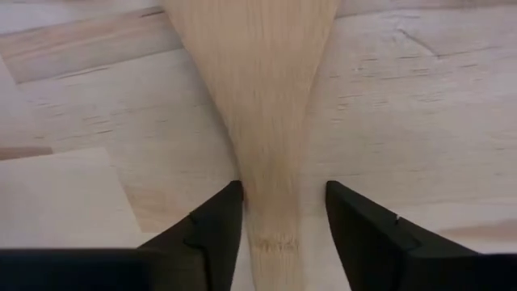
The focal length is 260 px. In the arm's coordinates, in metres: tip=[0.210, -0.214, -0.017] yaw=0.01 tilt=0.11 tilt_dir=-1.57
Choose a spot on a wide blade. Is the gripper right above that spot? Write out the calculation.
Wide blade: at (251, 48)
Where the gripper would land: (284, 193)
Offset right in the image ~ -0.012 m
Offset up in the image ~ 0.058 m
Image right, in the arm's axes = (cos(yaw), sin(yaw)) = (cos(0.01), sin(0.01)) = (1.000, 0.010)
Image up, in the arm's axes = (-sin(yaw), cos(yaw)) = (-0.010, 1.000)
Move = offset right * image right + offset up * image up = -0.012 * (1.000, 0.010) + 0.058 * (-0.010, 1.000) = (-0.013, 0.058) m
Goal = tip + move = (0.210, -0.214) + (-0.013, 0.058) = (0.197, -0.156) m
Length of the move = sqrt((-0.013)**2 + 0.058**2) = 0.059 m
Lined up (within 0.02 m)? 0.059 >= 0.02, so no
